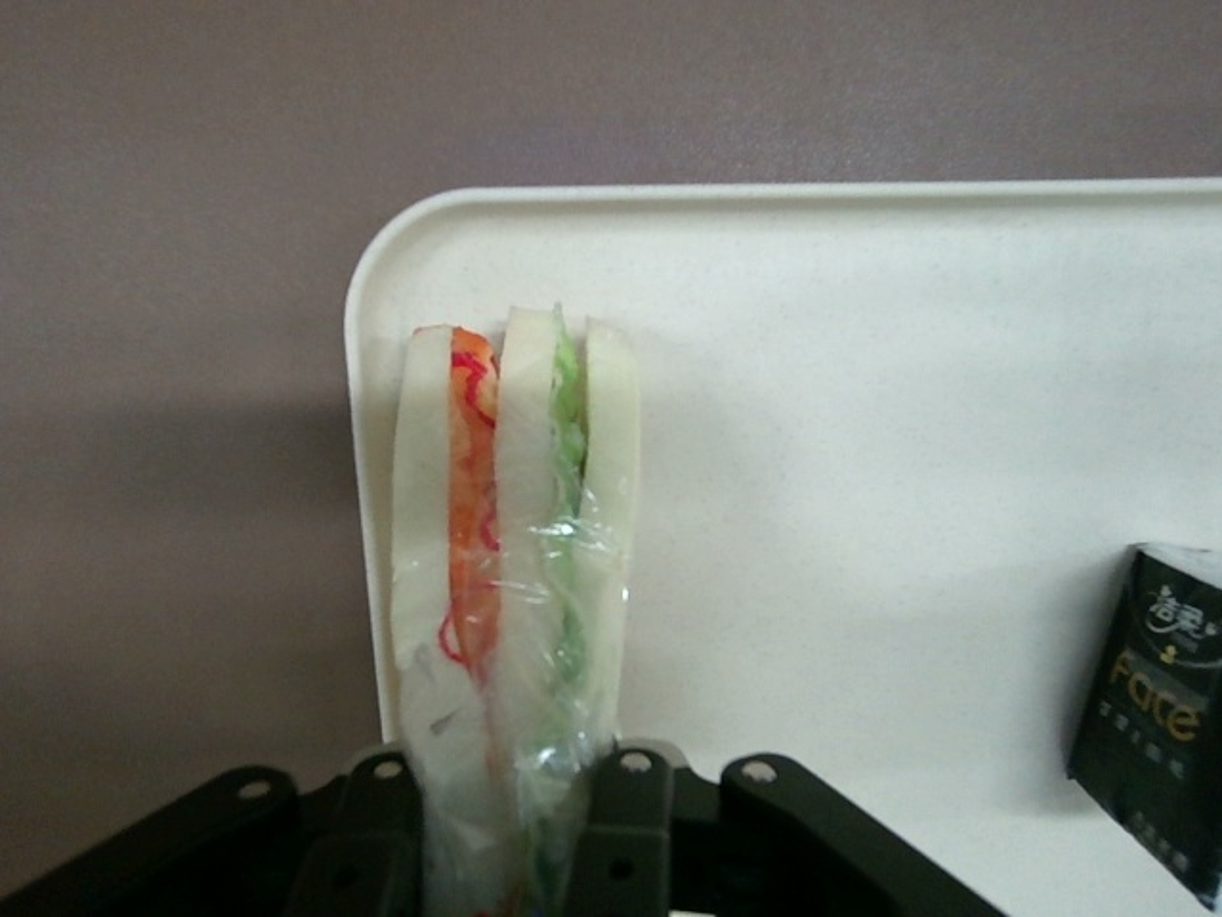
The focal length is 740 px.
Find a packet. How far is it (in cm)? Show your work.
Position in the image: (1156, 709)
Opposite edges: (1144, 545), (1144, 847)
Size in the image = 847 - 545 = 302 px
True size ≈ 7.8 cm
Distance = focal length · true size / size in the image = 740 · 7.8 / 302 = 19.1 cm
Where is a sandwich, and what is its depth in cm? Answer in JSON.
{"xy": [512, 595], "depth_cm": 13.1}
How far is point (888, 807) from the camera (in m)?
0.225
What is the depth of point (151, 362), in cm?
19.9
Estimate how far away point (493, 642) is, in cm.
12.7
